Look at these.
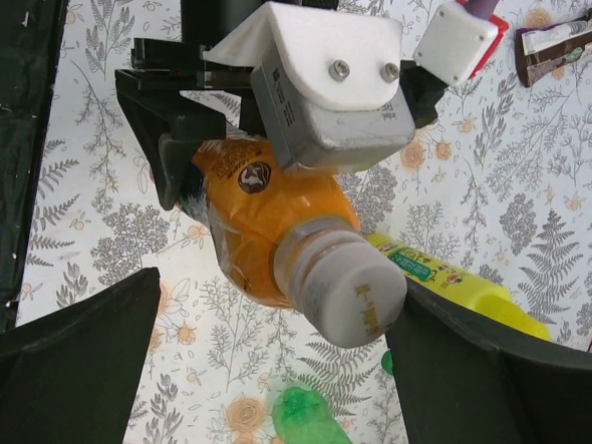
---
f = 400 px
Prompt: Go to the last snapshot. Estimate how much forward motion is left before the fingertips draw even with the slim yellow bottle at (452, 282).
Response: roughly 2.9 inches

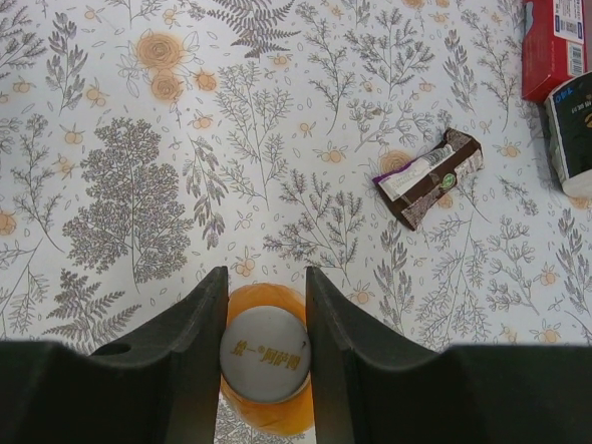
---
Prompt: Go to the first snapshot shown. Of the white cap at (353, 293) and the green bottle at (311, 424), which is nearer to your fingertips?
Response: the white cap

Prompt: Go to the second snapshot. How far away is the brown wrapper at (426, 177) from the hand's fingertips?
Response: roughly 10.9 inches

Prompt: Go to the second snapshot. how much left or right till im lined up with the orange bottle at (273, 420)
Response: 0.1 inches right

